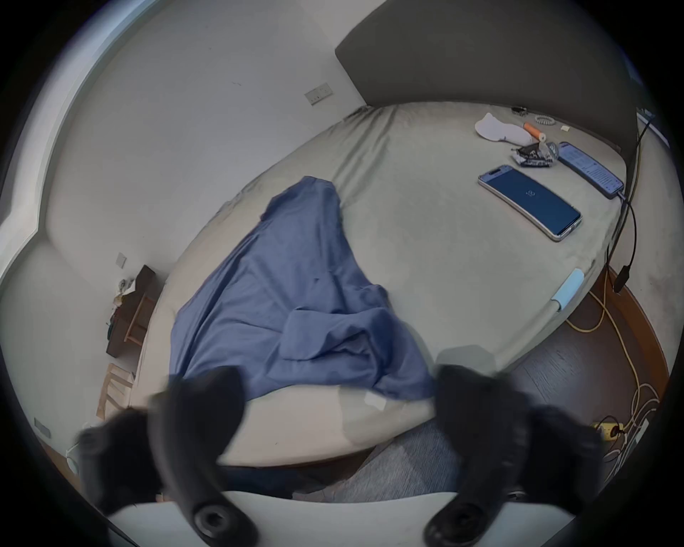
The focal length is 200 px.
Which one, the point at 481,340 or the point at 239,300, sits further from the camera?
the point at 239,300

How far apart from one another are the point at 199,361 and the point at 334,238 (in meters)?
0.342

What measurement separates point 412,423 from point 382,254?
197 millimetres

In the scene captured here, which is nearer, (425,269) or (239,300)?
(425,269)

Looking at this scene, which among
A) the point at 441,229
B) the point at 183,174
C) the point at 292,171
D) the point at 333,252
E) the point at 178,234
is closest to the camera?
the point at 441,229

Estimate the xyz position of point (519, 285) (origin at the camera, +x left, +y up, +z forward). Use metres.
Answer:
(-0.172, -0.011, 0.146)

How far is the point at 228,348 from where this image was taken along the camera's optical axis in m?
0.285

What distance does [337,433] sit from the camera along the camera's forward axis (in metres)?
0.153

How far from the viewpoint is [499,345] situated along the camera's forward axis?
0.131 m

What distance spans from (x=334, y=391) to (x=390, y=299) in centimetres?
11.4

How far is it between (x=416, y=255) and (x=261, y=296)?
26.3cm

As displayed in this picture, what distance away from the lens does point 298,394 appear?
7.80 inches

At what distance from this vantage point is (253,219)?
652 millimetres

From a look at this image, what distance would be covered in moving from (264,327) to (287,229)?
23.2 centimetres

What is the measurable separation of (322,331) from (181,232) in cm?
173.1

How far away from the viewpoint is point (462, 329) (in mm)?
158

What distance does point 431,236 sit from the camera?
236 millimetres

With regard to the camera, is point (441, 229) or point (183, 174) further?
point (183, 174)

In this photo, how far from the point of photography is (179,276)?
93.9 centimetres

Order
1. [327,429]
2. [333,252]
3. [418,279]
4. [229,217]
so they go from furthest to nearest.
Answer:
[229,217]
[333,252]
[418,279]
[327,429]

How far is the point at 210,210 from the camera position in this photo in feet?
4.199

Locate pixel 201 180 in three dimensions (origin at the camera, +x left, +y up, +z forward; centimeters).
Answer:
(100.6, 67.1, 111.4)

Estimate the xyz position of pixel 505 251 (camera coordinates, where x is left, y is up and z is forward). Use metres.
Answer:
(-0.176, 0.024, 0.172)
